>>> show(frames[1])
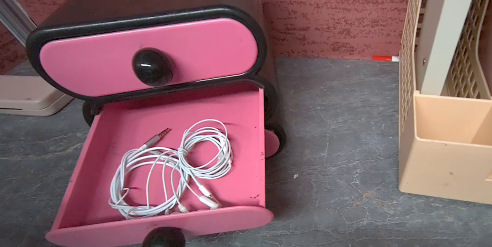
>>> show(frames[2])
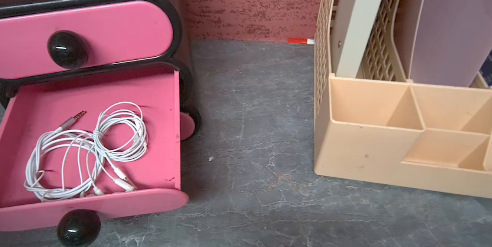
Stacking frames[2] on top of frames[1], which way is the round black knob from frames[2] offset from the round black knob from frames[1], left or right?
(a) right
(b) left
b
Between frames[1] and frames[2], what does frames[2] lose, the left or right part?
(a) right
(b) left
b
